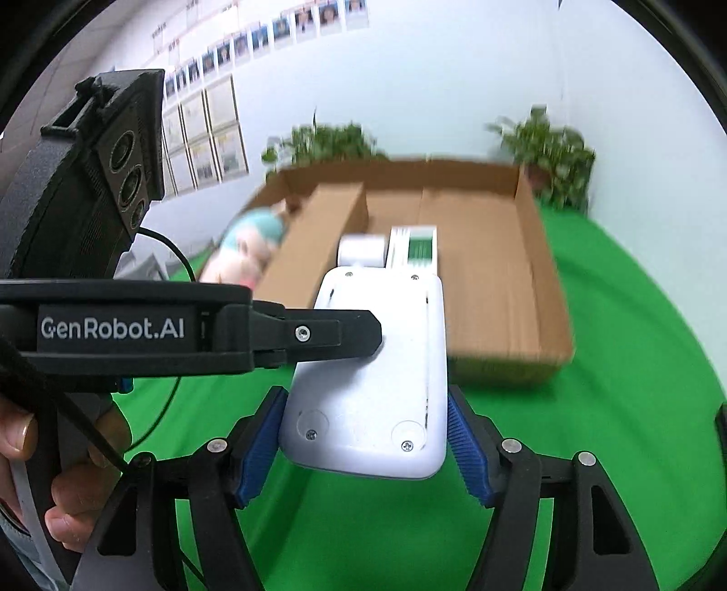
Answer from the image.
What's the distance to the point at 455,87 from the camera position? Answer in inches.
37.2
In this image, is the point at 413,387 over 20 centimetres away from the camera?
Nope
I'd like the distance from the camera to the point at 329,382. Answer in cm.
10.6
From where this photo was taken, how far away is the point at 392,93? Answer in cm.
105.0
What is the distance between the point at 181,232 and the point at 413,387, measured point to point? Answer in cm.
252.5
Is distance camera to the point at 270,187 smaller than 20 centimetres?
Nope
